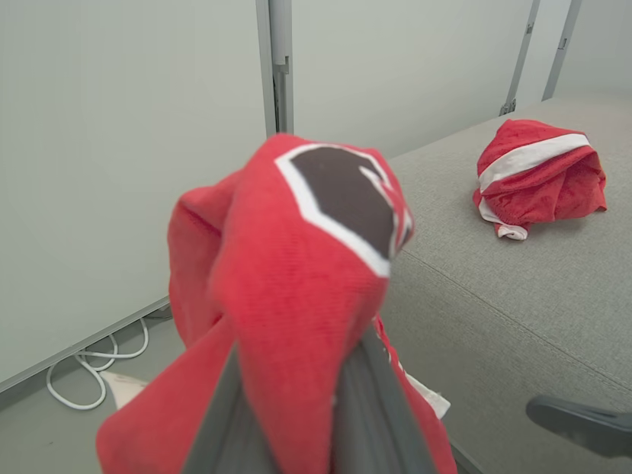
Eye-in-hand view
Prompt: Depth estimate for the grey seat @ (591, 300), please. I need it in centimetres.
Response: 38.0 centimetres

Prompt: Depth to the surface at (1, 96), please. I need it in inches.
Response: 18.3 inches

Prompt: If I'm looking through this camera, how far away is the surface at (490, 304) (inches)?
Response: 16.1 inches

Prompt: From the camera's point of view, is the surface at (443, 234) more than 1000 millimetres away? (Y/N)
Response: N

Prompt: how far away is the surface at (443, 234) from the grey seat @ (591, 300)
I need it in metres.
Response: 0.172 metres

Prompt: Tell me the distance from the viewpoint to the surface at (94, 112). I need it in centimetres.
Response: 54.5 centimetres

